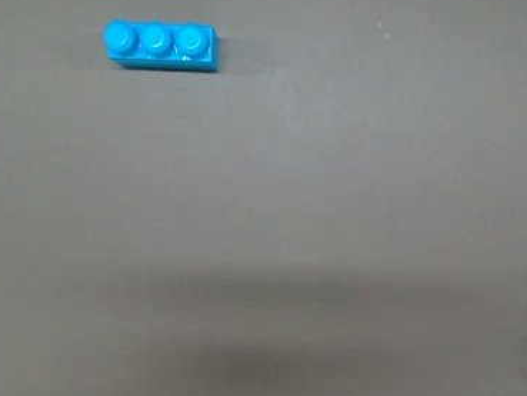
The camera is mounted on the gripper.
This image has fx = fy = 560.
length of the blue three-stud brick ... 96 mm
